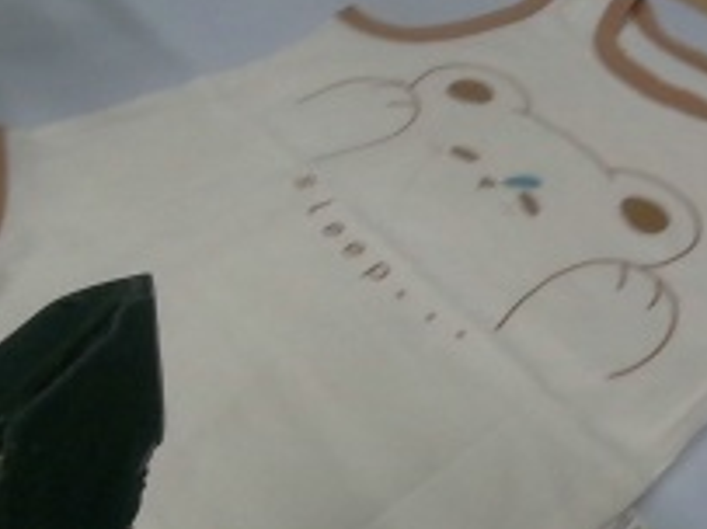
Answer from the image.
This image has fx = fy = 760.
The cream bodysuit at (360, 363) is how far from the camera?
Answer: 263 millimeters.
